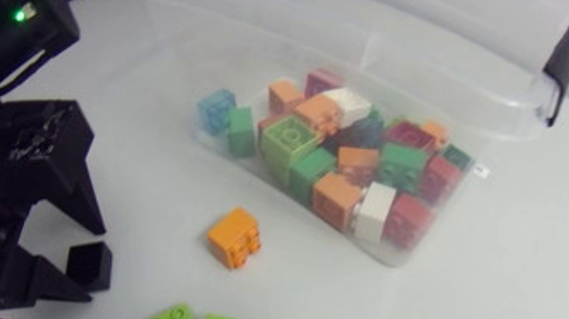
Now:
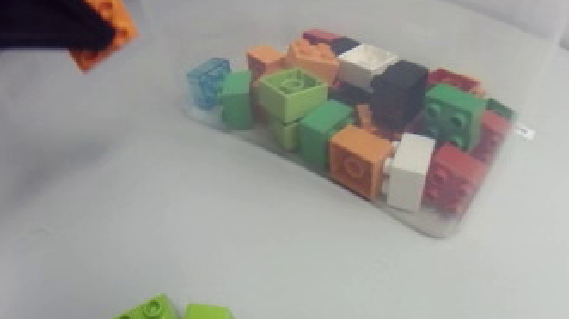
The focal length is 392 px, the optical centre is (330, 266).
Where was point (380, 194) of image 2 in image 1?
[350, 228]
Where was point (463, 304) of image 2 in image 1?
[407, 318]
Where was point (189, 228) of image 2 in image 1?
[201, 246]
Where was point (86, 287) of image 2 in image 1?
[117, 290]
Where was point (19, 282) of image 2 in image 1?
hidden
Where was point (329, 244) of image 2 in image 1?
[309, 266]
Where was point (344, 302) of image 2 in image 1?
[318, 312]
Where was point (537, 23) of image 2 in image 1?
[465, 147]
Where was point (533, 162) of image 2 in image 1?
[484, 198]
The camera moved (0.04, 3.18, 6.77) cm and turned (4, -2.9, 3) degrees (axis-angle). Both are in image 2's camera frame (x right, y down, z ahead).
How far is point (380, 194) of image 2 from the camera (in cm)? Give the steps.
Match in image 1: (350, 228)
Lens distortion: small
With the camera's turn undone = (350, 228) rotated by (-4, 2.9, -3) degrees = (369, 254)
Shift in y = 254 - 194 = 60 px
Pixels from centre = 254 - 266 = -12 px
Depth = (focal length * move down - pixels from centre * move ahead) / shift = (392 * 3.18 - (-12) * 6.77) / 60 = (1246.56 - (-81.24)) / 60 = 1327.8 / 60 = 22.1 cm
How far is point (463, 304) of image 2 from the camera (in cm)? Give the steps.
Match in image 1: (407, 318)
Lens distortion: too large to triangulate
Depth by eye: about 19.4 cm
